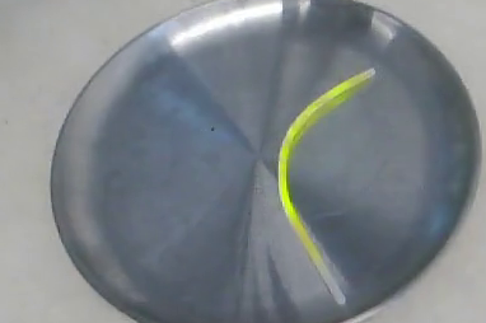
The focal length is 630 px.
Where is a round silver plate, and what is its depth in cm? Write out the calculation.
Pixel: (173, 224)
Edge pixels: (52, 167), (477, 161)
Size in pixels = sqrt((477 - 52)**2 + (167 - 161)**2) = 425 px
Physical size ~ 25.5 cm
Distance = focal length * physical size / size in pixels = 630 * 25.5 / 425 = 37.8 cm
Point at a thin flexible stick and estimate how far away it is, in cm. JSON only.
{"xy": [346, 89], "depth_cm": 40.5}
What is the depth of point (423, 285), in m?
0.34
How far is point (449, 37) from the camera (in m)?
0.41
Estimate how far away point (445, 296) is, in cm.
33.3
